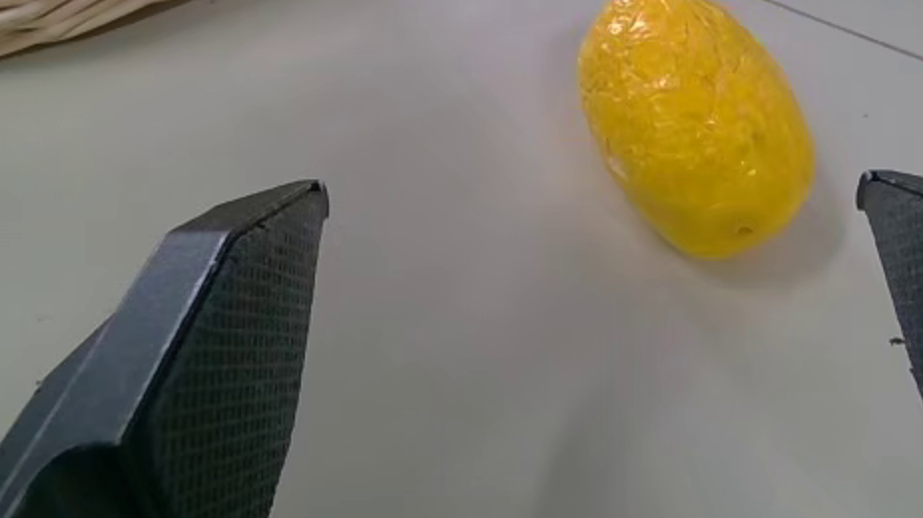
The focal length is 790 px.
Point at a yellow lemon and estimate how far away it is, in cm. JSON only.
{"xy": [698, 128], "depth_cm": 16.4}
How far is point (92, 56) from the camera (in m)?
0.226
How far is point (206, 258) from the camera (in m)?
0.071
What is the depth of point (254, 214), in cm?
8.1
